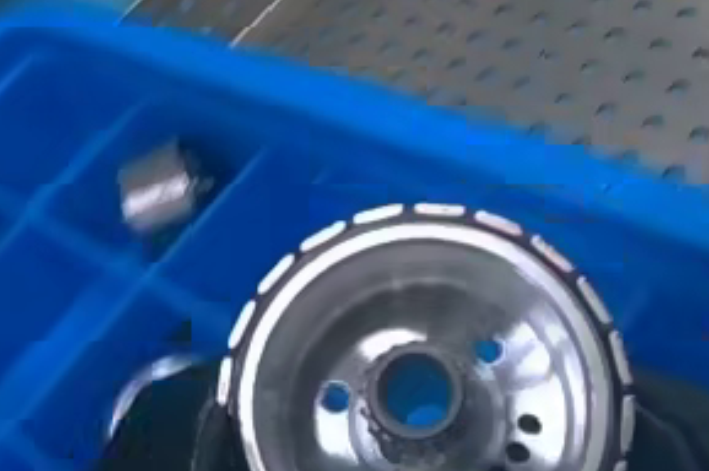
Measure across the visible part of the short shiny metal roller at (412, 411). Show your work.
Actual size ≈ 3.7 cm
Edges: (238, 441), (628, 376)
Size in the image = √((628 - 238)² + (441 - 376)²) = 395 px
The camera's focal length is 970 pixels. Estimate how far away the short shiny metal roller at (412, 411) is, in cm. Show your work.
Depth = focal length × actual size / size in the image = 970 × 3.7 / 395 = 9.1 cm
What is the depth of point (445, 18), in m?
0.347
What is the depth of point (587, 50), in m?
0.310
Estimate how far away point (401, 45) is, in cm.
34.5
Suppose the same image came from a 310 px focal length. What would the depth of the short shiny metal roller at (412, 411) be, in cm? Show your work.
Depth = focal length × actual size / size in the image = 310 × 3.7 / 395 = 2.9 cm
